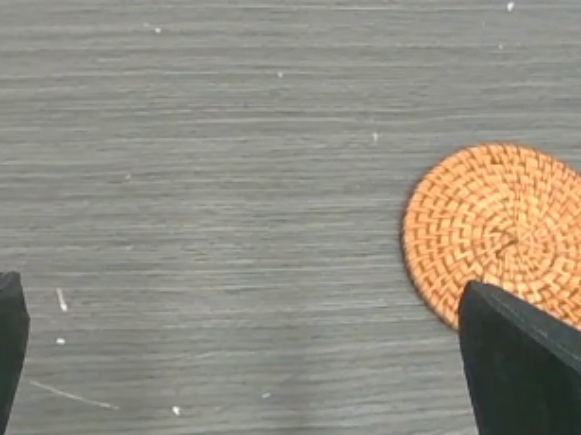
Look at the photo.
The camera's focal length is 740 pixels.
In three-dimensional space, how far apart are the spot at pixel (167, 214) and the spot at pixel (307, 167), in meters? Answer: Around 0.068 m.
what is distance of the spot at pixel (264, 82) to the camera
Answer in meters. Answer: Around 0.361 m.
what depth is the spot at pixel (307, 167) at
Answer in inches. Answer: Around 13.6 in.
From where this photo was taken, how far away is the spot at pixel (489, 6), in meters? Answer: Around 0.393 m.
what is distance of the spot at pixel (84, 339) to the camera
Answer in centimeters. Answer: Around 30.3 cm.
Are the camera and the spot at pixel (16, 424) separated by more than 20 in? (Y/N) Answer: N.
